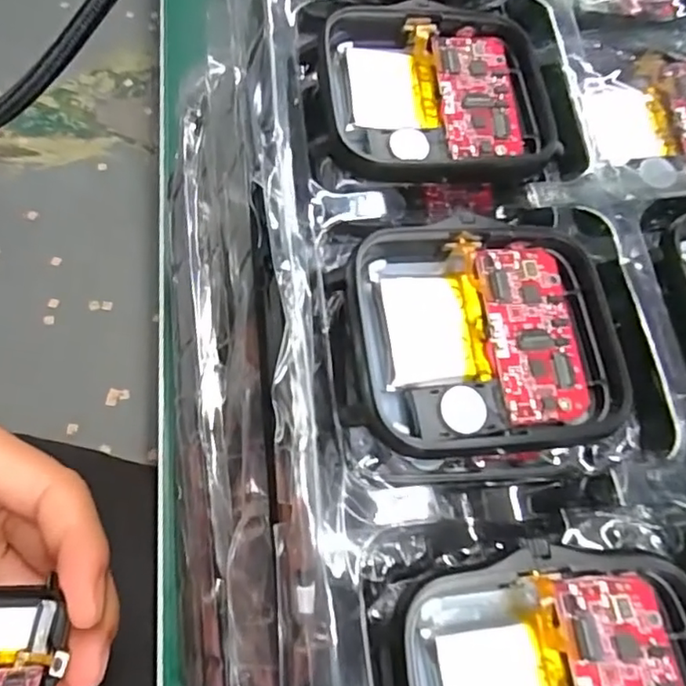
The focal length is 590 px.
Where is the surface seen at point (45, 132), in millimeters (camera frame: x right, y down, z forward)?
(-543, -387, 1029)

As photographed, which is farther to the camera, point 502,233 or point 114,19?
point 114,19

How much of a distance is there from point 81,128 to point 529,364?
114.6 centimetres

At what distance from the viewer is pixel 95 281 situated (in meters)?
0.954

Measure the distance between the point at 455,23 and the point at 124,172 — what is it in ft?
3.344

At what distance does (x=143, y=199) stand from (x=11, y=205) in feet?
0.772

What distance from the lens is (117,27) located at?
1.130m

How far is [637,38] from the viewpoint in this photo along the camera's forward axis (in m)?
0.134

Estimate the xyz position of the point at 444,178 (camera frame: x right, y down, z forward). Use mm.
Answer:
(18, -31, 110)

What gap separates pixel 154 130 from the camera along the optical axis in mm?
1050

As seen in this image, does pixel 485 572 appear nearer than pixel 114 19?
Yes

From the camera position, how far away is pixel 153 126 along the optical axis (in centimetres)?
107.9

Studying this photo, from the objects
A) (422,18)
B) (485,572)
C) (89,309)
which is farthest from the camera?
(89,309)

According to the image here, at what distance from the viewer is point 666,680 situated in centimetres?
8.5

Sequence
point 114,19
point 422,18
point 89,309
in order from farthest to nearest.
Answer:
point 114,19 → point 89,309 → point 422,18

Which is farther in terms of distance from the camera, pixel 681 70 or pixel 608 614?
pixel 681 70

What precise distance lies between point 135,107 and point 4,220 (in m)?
0.327

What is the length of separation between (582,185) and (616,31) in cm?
5.1

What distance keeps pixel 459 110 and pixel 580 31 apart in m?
0.040

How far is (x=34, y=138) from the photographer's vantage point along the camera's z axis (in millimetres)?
1019

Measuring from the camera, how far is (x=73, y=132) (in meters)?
1.038

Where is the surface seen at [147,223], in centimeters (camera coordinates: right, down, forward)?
(-33.4, -20.6, 97.7)

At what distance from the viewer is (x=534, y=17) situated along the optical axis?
12.4 centimetres
